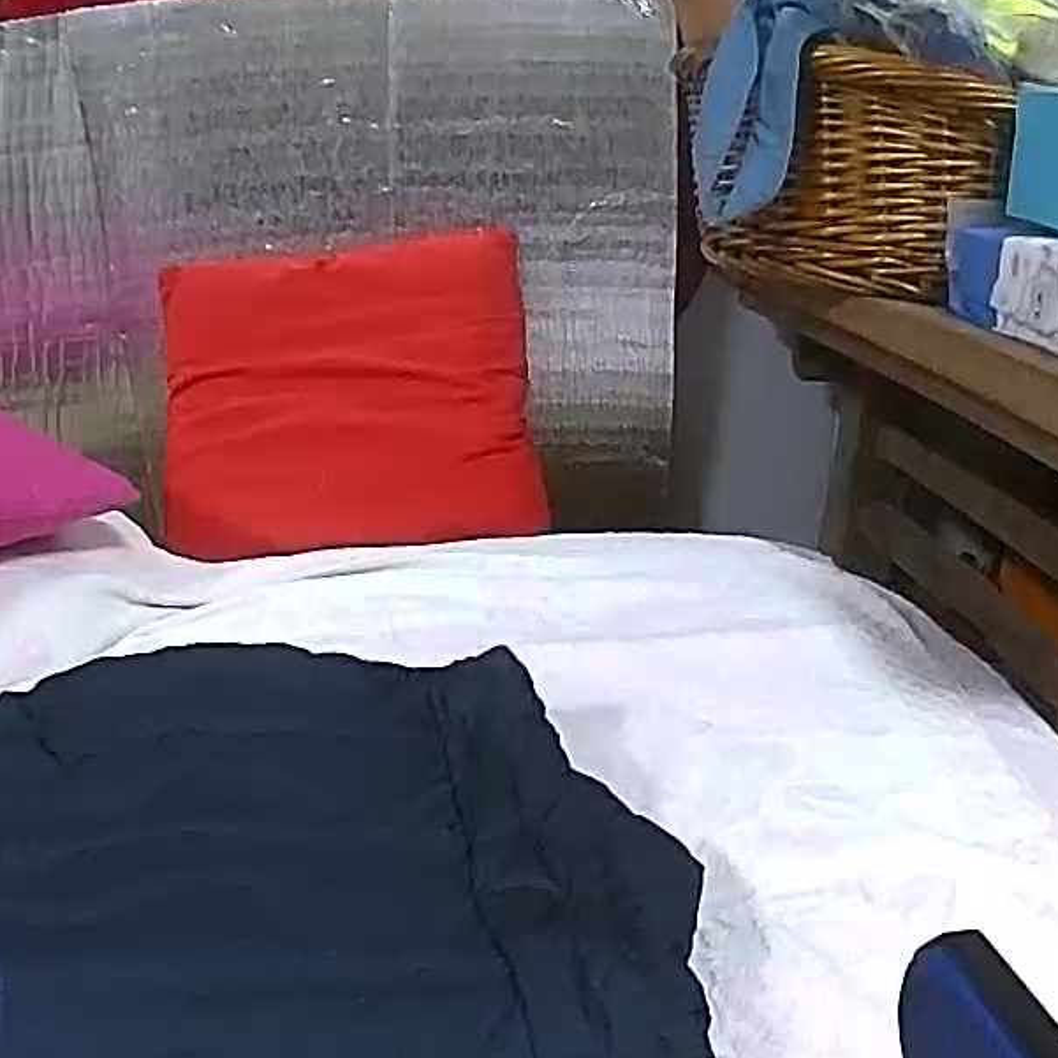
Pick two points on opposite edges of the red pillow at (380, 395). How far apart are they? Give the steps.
Physical size ≈ 38.6 cm
Endpoints: (167, 419), (524, 379)
Apparent size = √((524 − 167)² + (419 − 379)²) = 359 px
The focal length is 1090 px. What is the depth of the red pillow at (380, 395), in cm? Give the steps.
Distance from the camera = focal length × physical size / apparent size = 1090 × 38.6 / 359 = 117.2 cm
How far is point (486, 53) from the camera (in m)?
1.10
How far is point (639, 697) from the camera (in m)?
0.74
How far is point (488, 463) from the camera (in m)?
1.11
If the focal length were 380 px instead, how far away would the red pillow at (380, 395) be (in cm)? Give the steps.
Distance from the camera = focal length × physical size / apparent size = 380 × 38.6 / 359 = 40.9 cm
